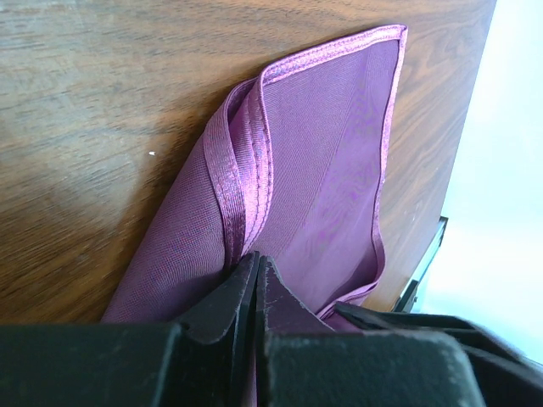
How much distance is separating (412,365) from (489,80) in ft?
2.149

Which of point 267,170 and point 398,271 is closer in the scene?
point 267,170

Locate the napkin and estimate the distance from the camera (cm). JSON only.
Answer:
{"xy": [327, 162], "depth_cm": 18.0}

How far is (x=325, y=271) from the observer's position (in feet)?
0.754

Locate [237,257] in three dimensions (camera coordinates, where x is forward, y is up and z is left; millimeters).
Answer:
(124, -19, 15)

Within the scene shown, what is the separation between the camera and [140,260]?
0.323ft

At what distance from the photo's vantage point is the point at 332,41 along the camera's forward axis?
14.9cm

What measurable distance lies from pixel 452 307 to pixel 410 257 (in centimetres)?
39.9

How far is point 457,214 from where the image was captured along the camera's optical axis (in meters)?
0.683

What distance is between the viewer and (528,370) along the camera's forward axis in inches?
5.26

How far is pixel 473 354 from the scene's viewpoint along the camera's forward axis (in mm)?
143

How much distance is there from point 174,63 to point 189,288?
6.9cm

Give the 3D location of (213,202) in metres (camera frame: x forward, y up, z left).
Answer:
(0.105, 0.001, 0.020)

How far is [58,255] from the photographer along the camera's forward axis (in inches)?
3.25

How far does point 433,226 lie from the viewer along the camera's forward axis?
60.8 cm

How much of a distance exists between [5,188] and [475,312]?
900 mm

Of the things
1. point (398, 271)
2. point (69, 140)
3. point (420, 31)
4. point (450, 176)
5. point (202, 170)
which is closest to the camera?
point (69, 140)

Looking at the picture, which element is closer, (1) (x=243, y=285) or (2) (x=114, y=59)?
(2) (x=114, y=59)
